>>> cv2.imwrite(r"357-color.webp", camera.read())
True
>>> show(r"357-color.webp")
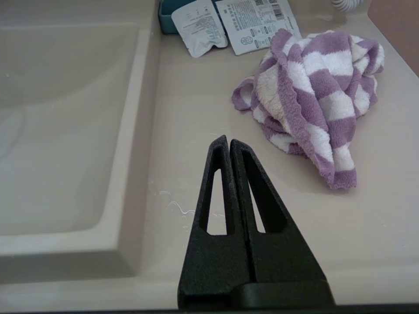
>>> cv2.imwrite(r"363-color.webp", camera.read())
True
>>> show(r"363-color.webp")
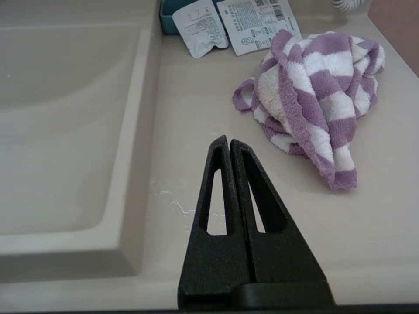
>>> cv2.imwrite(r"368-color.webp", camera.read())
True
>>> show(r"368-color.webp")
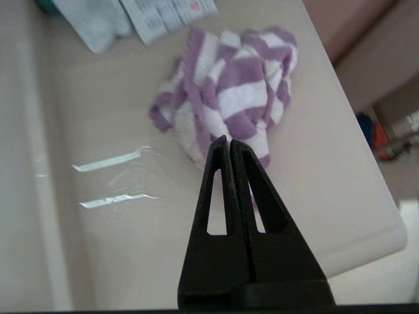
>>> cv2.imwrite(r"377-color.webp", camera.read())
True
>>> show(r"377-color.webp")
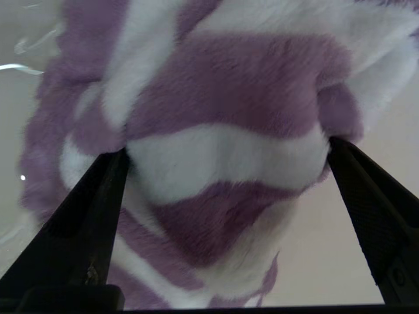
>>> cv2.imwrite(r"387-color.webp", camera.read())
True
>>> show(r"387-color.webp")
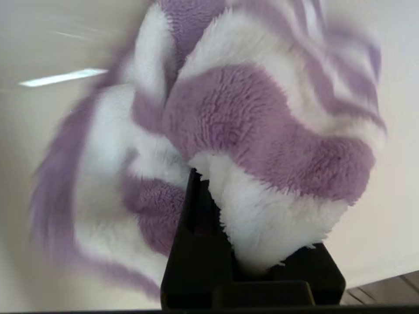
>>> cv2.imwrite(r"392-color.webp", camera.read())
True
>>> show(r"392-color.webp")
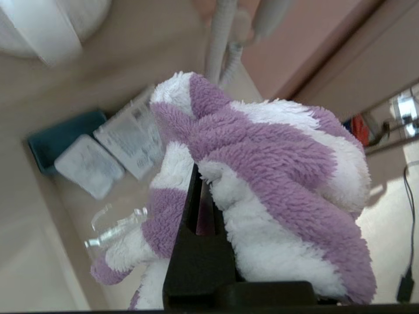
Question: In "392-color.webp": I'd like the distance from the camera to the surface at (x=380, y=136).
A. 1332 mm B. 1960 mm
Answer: A.

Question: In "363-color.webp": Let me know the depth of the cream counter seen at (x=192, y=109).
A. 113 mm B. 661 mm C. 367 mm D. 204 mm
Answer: C.

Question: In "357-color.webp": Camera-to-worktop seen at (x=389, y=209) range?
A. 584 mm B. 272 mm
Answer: B.

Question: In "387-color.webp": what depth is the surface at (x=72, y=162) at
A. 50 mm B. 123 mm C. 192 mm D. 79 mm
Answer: C.

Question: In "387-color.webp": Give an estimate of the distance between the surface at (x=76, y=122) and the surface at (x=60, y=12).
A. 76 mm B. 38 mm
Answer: A.

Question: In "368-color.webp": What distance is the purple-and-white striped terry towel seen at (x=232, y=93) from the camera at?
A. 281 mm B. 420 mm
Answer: A.

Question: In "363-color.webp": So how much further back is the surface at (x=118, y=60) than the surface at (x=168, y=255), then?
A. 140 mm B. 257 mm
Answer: A.

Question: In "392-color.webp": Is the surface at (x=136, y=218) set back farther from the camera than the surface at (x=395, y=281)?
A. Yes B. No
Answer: B.

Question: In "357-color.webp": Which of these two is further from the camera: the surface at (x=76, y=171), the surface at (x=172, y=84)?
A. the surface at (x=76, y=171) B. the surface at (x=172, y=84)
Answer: B.

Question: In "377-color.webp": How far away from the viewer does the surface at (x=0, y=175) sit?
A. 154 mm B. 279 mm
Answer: A.

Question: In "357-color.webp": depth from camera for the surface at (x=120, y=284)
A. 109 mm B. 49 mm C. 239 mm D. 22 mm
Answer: C.

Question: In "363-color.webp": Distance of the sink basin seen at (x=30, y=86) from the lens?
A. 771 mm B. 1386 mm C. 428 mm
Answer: C.

